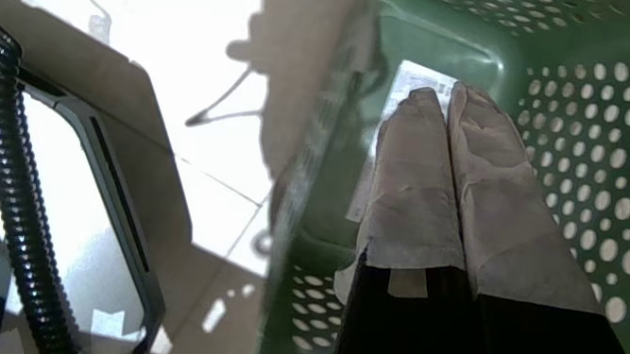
closest between the spot at (153, 225) and the spot at (108, 270) ... the spot at (108, 270)
camera range to the spot at (87, 179) ... 42.7 cm
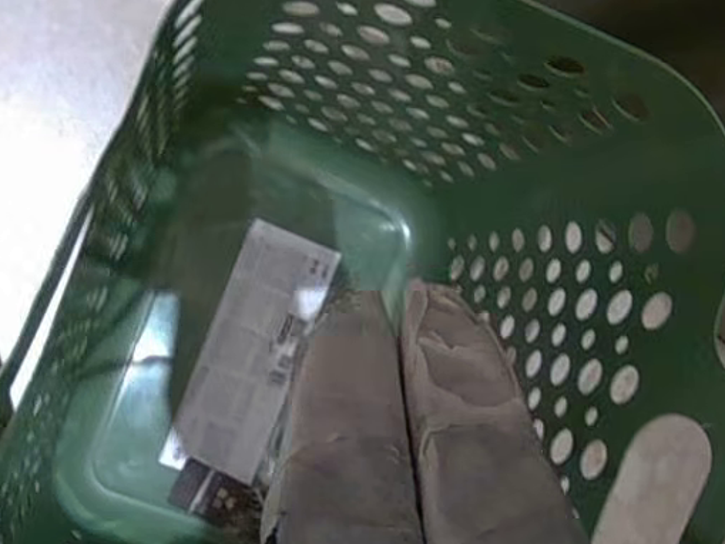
closest between the laundry basket near (543, 136) and the spot at (89, 120) ... the laundry basket near (543, 136)
camera range to the spot at (150, 274) ... 62.9 cm
